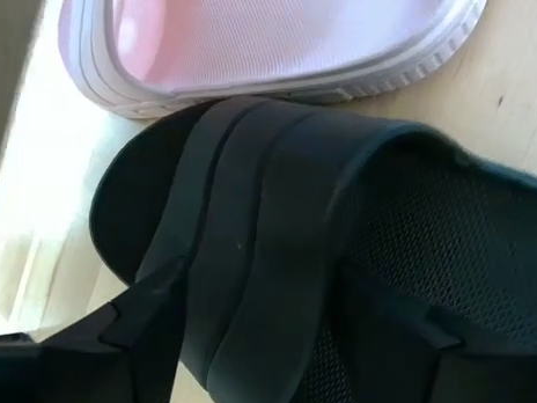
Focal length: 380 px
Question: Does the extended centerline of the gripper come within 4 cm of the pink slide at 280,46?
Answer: No

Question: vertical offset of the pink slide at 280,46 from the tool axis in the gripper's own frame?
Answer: Up by 6.9 cm

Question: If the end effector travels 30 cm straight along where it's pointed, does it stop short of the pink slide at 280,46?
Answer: No

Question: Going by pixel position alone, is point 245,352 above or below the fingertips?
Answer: Below

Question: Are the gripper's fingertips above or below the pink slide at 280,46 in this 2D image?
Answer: Below

